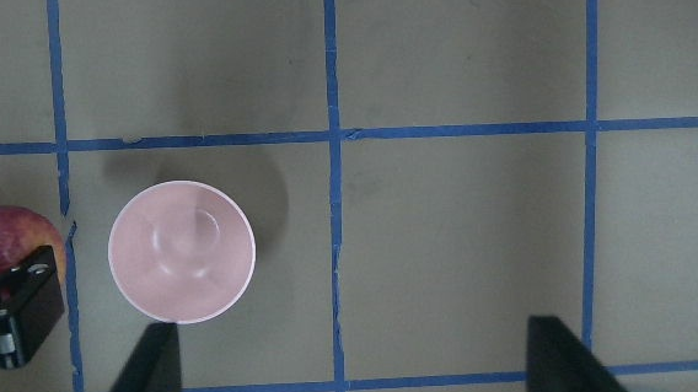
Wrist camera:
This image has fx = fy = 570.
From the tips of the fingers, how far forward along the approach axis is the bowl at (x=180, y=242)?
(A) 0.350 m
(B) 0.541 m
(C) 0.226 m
(A) 0.350 m
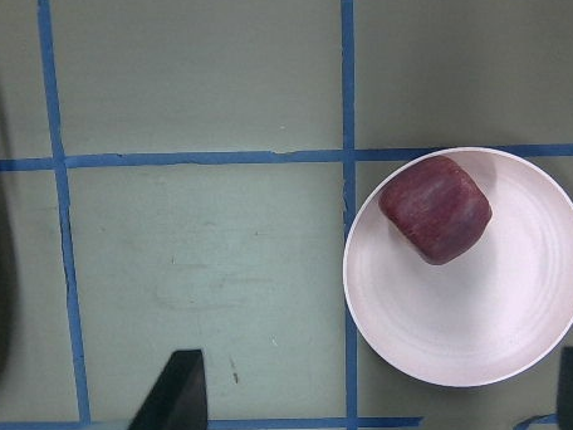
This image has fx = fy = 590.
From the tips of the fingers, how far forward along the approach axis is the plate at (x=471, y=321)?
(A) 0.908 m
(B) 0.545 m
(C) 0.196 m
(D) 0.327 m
(D) 0.327 m
